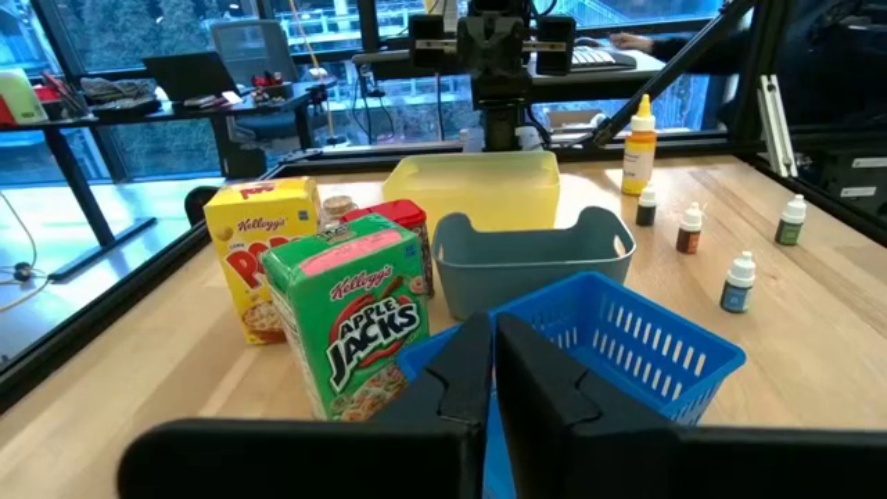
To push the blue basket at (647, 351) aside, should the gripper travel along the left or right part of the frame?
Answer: right
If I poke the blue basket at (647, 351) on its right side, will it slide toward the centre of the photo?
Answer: yes
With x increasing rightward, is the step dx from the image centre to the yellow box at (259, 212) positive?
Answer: no
